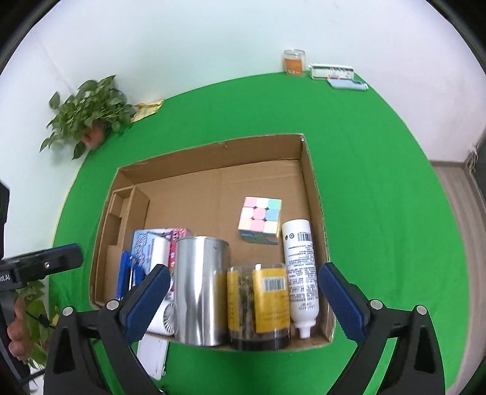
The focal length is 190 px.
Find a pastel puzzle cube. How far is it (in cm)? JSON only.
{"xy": [258, 225], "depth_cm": 27.3}
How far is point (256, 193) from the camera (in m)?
0.363
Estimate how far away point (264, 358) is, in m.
0.226
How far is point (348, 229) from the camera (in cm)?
30.1
